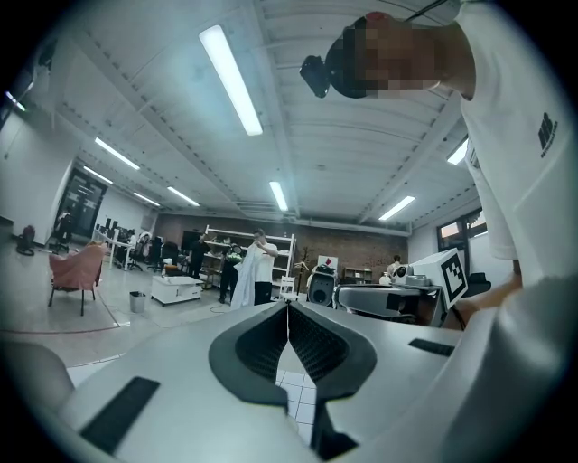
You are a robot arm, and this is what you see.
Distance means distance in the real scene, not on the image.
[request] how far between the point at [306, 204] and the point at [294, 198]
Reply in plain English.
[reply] In the real scene, the point at [306, 204] and the point at [294, 198] are separated by 2.9 feet, point to point.
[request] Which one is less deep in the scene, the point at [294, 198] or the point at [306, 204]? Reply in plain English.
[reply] Of the point at [294, 198] and the point at [306, 204], the shallower in depth is the point at [294, 198].
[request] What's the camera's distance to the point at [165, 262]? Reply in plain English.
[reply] The point at [165, 262] is at a depth of 9.1 feet.
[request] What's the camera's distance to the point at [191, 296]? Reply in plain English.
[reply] Looking through the camera, the point at [191, 296] is about 8.1 feet away.
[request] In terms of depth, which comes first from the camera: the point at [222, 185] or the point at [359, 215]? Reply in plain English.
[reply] Looking at the point at [222, 185] and the point at [359, 215], the camera sits closer to the point at [222, 185].
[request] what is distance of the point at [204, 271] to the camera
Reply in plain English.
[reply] Relative to the camera, the point at [204, 271] sits at a depth of 13.2 feet.
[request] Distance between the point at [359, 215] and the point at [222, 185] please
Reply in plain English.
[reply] The real-world distance between the point at [359, 215] and the point at [222, 185] is approximately 13.7 feet.
